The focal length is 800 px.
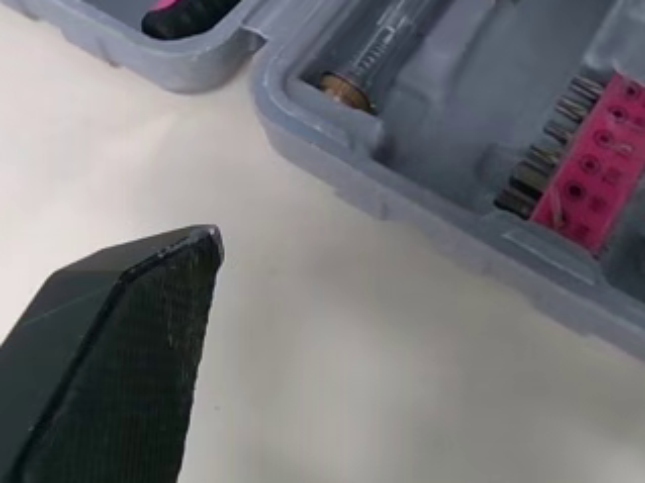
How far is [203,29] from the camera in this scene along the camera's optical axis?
0.184 meters

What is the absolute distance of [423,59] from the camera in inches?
7.30

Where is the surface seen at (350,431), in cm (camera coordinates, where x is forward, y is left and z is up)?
(16.0, -0.6, -3.7)

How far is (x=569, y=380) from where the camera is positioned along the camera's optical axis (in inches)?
6.44

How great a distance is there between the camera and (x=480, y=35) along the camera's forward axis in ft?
0.621

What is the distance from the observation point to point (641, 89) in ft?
0.572

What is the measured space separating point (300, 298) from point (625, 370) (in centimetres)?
7.1

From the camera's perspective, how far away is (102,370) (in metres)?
0.071

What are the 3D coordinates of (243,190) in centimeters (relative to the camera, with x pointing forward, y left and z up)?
(18.0, 1.7, 1.2)

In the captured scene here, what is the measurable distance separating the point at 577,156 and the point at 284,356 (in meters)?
0.075

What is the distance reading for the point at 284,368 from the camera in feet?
0.538

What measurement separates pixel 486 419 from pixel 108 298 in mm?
104

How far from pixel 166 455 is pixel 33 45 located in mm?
139

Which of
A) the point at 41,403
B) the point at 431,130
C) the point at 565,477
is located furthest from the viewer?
the point at 431,130

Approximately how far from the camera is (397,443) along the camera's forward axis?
15.9cm

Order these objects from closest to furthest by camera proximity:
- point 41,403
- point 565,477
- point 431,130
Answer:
point 41,403 → point 565,477 → point 431,130

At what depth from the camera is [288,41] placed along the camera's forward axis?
176 mm

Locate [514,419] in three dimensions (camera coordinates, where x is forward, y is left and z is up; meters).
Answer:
(0.161, -0.039, -0.036)

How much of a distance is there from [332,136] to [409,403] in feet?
0.186

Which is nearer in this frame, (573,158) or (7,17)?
(573,158)

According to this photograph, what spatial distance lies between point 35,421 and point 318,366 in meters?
0.104

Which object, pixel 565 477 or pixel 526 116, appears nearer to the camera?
pixel 565 477

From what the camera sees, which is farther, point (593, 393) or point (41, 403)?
point (593, 393)
